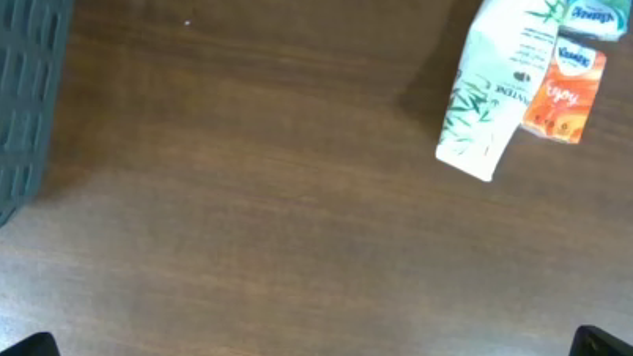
Please report the distance between the lens and the spot at pixel <252, 35>. In millimetres, please. Just the number.
415
How far is the spot at pixel <262, 0> from the spot at pixel <548, 93> in millimetres? Just the number.
240
Now find how far the spot at pixel <334, 203> is from the spot at pixel <288, 194>. In millimetres, please. Just the number.
38
